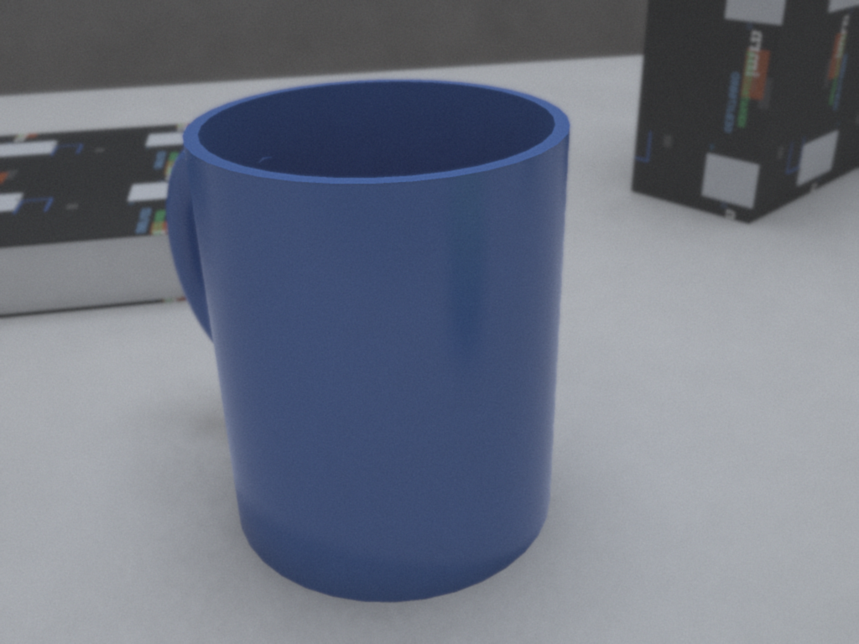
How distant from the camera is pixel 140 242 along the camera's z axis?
1.016 feet

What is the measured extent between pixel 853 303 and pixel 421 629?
20.8 cm

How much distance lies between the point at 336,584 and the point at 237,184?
8.8cm

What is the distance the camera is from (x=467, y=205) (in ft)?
0.499

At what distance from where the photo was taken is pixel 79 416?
256 millimetres

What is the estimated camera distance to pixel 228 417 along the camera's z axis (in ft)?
0.630

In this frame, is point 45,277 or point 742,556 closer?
point 742,556

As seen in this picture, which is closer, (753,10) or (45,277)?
(45,277)

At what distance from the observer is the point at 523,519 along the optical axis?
0.197m

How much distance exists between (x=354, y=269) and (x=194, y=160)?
3.8 cm

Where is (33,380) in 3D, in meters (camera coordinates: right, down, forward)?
(-0.122, 0.018, 0.274)

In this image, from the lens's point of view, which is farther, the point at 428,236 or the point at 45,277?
the point at 45,277

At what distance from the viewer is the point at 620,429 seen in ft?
0.803

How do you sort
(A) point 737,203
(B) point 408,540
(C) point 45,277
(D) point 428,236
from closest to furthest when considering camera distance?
1. (D) point 428,236
2. (B) point 408,540
3. (C) point 45,277
4. (A) point 737,203

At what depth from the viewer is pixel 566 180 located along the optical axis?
178 millimetres

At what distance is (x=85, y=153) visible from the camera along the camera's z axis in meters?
0.393

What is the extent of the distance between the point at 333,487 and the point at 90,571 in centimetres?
6.6

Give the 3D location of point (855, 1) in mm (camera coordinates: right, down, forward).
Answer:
(179, -135, 374)

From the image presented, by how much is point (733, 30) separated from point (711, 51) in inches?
0.49

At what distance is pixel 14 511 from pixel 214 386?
0.222ft

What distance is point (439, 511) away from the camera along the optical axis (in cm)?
18.0

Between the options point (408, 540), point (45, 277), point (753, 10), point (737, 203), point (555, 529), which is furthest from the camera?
point (737, 203)

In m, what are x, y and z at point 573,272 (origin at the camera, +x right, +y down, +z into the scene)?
(0.054, -0.019, 0.337)
